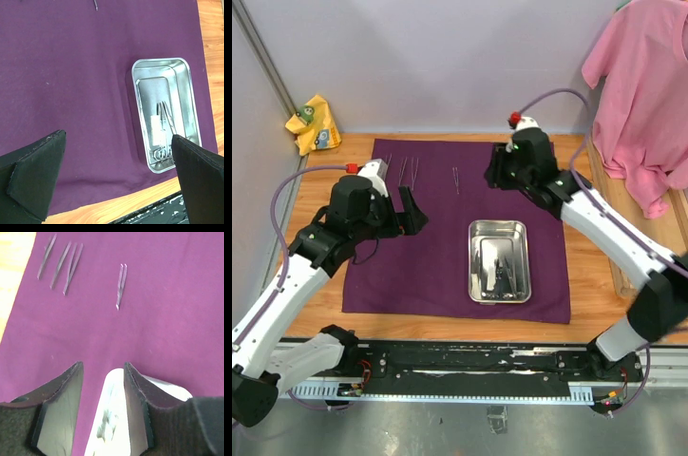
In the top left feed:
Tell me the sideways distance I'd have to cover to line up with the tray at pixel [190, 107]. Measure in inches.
Right by 6.7 inches
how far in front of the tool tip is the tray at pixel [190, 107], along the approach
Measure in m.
0.218 meters
